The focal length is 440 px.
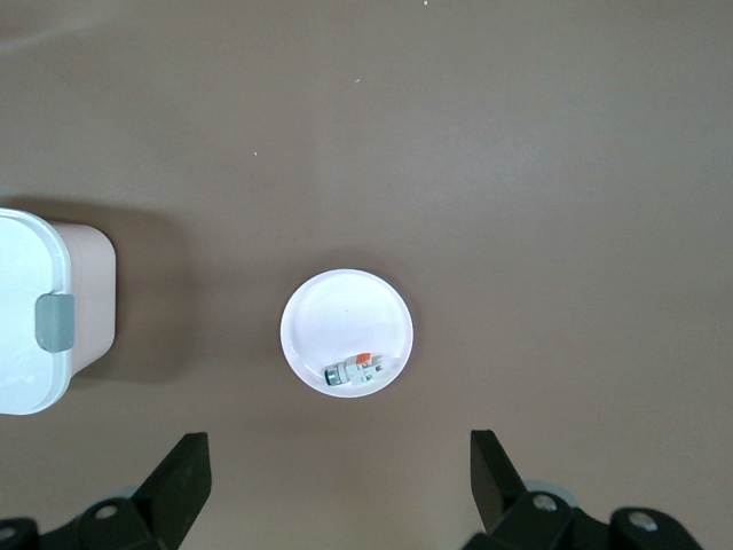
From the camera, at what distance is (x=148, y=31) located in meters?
0.588

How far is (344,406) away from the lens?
0.651 m

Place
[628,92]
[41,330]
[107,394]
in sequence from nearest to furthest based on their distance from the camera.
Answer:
[41,330]
[628,92]
[107,394]

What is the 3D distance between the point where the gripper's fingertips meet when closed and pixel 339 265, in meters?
0.464

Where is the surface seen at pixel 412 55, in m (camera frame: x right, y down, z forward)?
(0.057, -0.288, 0.574)

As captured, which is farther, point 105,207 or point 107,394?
point 107,394

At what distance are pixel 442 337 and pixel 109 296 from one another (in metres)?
0.468

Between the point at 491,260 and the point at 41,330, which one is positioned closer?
the point at 41,330

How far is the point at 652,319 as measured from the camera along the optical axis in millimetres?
607

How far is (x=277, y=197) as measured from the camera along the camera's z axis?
0.611m

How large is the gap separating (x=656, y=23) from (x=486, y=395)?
1.748 feet

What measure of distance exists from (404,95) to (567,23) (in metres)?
0.223

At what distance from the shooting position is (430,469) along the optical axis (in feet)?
2.159

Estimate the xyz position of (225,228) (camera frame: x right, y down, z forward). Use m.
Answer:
(-0.202, -0.068, 0.622)

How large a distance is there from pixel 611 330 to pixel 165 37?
727 mm

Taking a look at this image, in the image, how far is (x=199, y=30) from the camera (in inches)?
22.98

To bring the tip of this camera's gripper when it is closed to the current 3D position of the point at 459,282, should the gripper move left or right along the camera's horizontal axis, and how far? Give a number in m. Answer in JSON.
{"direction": "right", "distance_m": 0.136}

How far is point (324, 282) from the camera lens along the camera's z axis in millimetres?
617

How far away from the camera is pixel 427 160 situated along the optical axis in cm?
59.3

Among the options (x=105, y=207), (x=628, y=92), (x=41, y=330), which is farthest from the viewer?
(x=105, y=207)

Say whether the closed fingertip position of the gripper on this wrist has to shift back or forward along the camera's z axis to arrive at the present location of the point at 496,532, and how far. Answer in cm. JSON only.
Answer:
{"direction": "back", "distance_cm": 7.2}

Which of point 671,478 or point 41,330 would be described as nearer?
point 41,330

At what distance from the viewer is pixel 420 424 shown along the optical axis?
2.127ft

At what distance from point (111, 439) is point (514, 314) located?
2.090 ft

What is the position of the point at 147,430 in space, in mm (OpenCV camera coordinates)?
(-340, 235, 674)

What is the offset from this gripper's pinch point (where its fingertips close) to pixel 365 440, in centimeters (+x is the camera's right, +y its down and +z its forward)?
(0.6, 18.3, 49.3)

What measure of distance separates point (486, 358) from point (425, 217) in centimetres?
21.7
